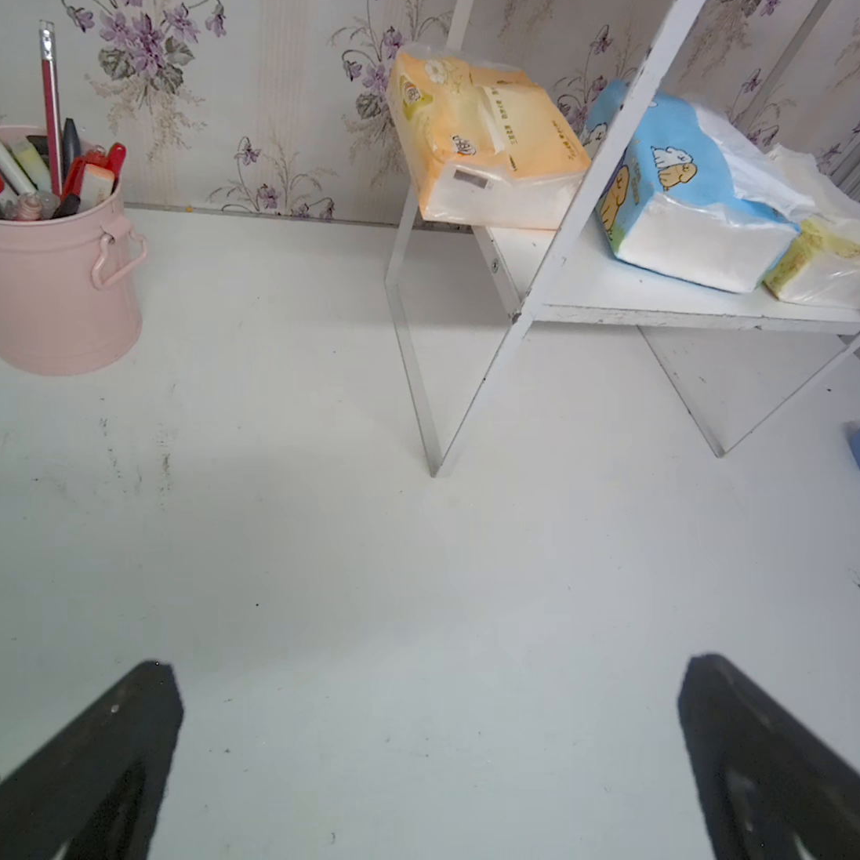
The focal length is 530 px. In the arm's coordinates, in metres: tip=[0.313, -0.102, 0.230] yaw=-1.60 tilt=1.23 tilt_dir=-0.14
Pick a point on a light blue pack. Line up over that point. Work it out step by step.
Light blue pack: at (691, 221)
Where the gripper would land: (302, 821)
Offset right in the picture ~ 0.155 m
Offset up in the picture ~ 0.237 m
Picture right, in the arm's axes = (cos(yaw), sin(yaw)) = (cos(-1.60), sin(-1.60)) = (-0.029, -1.000)
Picture up, in the arm's axes = (-sin(yaw), cos(yaw)) = (1.000, -0.029)
Move = offset right * picture right + offset up * picture up = 0.155 * (-0.029, -1.000) + 0.237 * (1.000, -0.029) = (0.233, -0.162) m
Target = tip + move = (0.313, -0.102) + (0.233, -0.162) = (0.546, -0.264) m
Distance to move = sqrt(0.233**2 + (-0.162)**2) = 0.284 m
Lined up before moving (within 0.02 m)? 0.284 >= 0.02, so no
